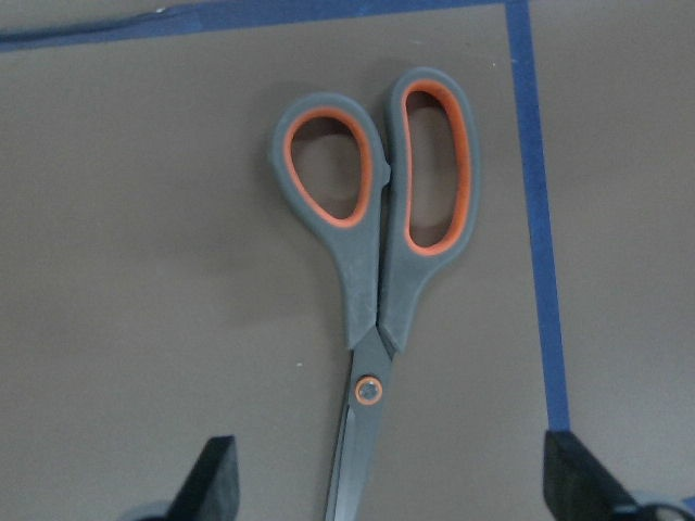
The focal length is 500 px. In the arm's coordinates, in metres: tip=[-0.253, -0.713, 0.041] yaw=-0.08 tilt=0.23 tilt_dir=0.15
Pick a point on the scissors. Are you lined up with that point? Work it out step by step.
Scissors: at (358, 283)
Where the gripper would land: (363, 409)
Offset right in the image ≈ -0.002 m
Offset up in the image ≈ 0.049 m
Image right, in the arm's axes = (cos(yaw), sin(yaw)) = (cos(-0.08), sin(-0.08)) = (0.997, -0.080)
Image up, in the arm's axes = (-sin(yaw), cos(yaw)) = (0.080, 0.997)
Move = offset right × image right + offset up × image up = -0.002 × (0.997, -0.080) + 0.049 × (0.080, 0.997) = (0.002, 0.049) m
New position = tip + move = (-0.253, -0.713) + (0.002, 0.049) = (-0.251, -0.664) m
Distance to move = √(0.002² + 0.049²) = 0.049 m
Lined up (within 0.02 m)? 0.049 ≥ 0.02, so no
